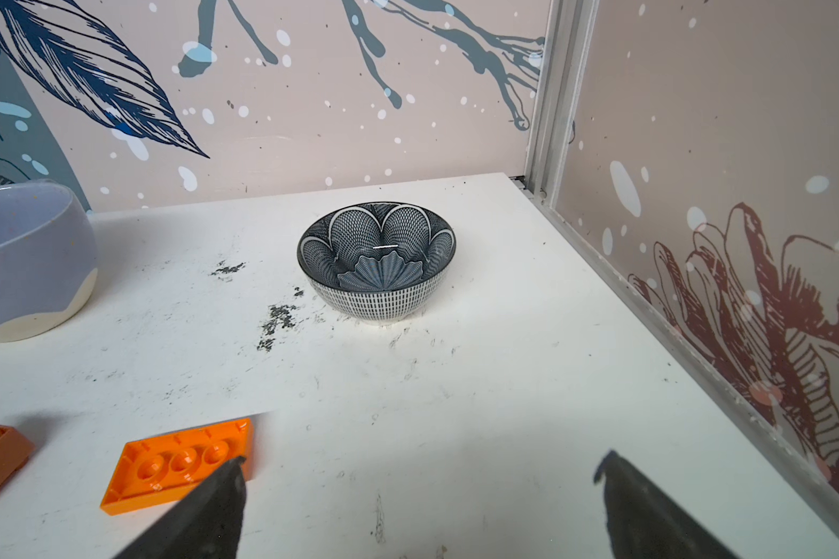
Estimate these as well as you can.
How far sideways must you move the gripper to be aligned with the grey cup @ <23, 276> in cm? Return JSON. Positive means right. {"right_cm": -26.5}
How far ahead, along the approach direction, is the grey cup @ <23, 276> from the gripper fingers in cm? Return JSON. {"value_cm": 15.3}
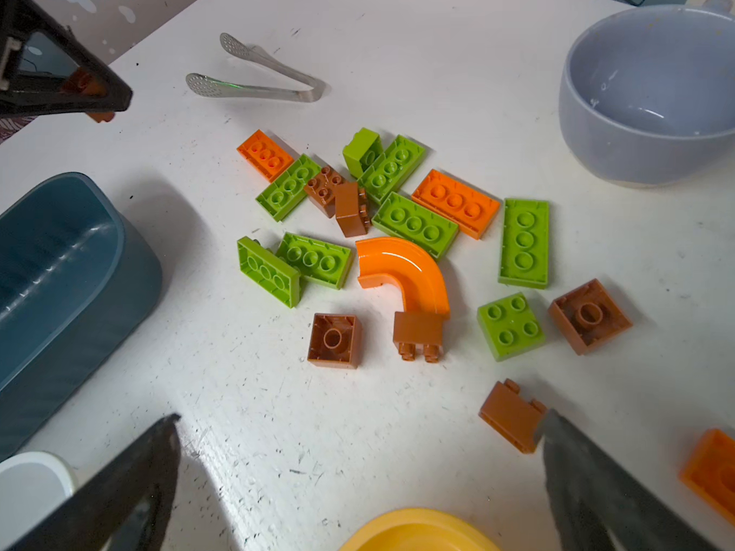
How far sideways must you move the gripper to be aligned with the yellow tray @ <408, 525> in cm? Return JSON. Count right as positive. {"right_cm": 2.2}
How far ahead, along the approach direction, is the yellow tray from the gripper fingers in cm? Return JSON. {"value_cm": 2.8}
